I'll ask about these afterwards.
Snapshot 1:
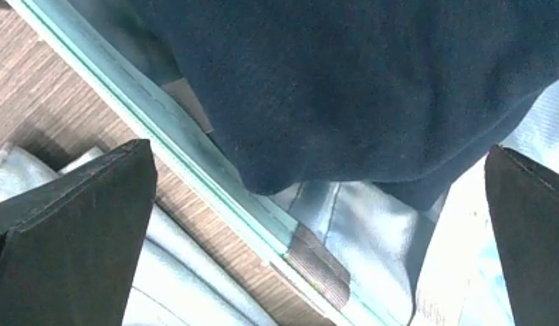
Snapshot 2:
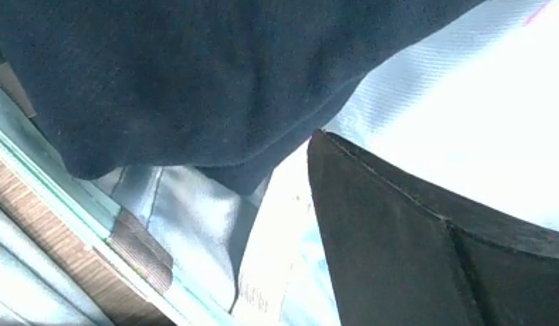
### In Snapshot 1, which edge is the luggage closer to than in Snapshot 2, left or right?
right

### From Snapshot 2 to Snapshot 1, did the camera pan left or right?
left

